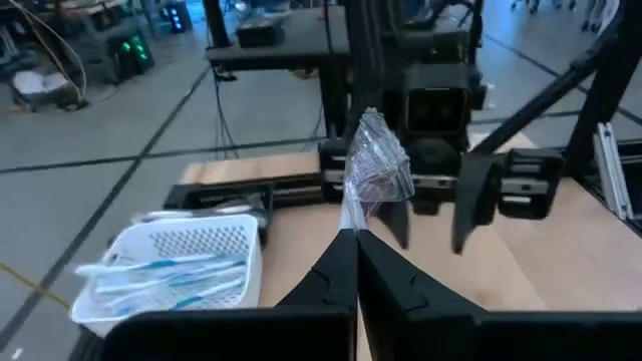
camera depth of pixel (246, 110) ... 289.2 centimetres
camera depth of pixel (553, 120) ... 238.1 centimetres
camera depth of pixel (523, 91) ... 274.4 centimetres
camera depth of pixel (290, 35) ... 97.5 centimetres
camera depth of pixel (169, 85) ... 362.9 centimetres
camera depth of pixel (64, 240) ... 179.1 centimetres
